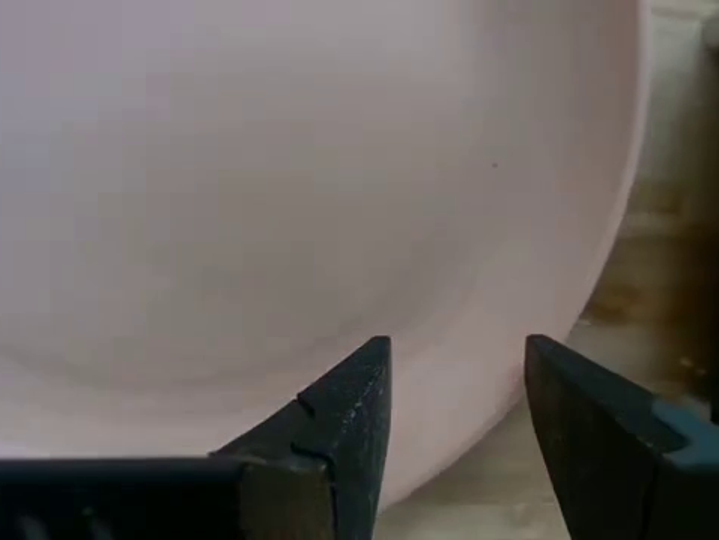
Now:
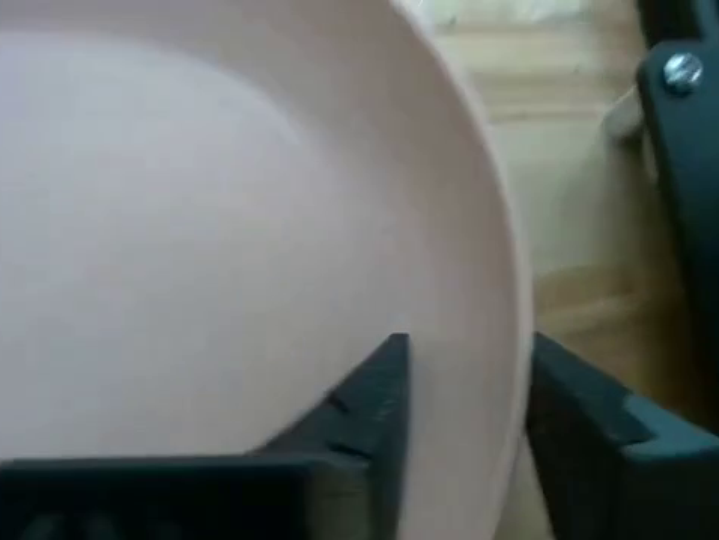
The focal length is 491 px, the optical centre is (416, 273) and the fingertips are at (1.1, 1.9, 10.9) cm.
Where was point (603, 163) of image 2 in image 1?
[690, 74]
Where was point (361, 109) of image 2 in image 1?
out of view
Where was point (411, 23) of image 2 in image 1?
out of view
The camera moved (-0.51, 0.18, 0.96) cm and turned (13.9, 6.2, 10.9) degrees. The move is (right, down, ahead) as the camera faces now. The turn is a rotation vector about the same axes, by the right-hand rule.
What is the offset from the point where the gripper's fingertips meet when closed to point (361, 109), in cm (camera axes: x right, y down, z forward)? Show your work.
Match in image 1: out of view, so can't triangulate
Depth: about 11.7 cm
Right of the camera = (x - centre x) * depth / focal length = (361 - 416) * 11.7 / 491 = -1.3 cm
Down from the camera = (y - centre y) * depth / focal length = (109 - 273) * 11.7 / 491 = -3.9 cm
From the fingertips = (right, down, depth) - fingertips = (-1.3, -3.9, 11.7) - (1.1, 1.9, 10.9) = (-2.4, -5.8, 0.8) cm
Would closing now pinch that exact spot? no
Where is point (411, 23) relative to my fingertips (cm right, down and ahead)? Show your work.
Match in image 1: out of view, so can't triangulate
Depth: about 10.2 cm
Right of the camera = (x - centre x) * depth / focal length = (411 - 416) * 10.2 / 491 = -0.1 cm
Down from the camera = (y - centre y) * depth / focal length = (23 - 273) * 10.2 / 491 = -5.2 cm
From the fingertips = (right, down, depth) - fingertips = (-0.1, -5.2, 10.2) - (1.1, 1.9, 10.9) = (-1.2, -7.1, -0.7) cm
Would closing now pinch that exact spot? no
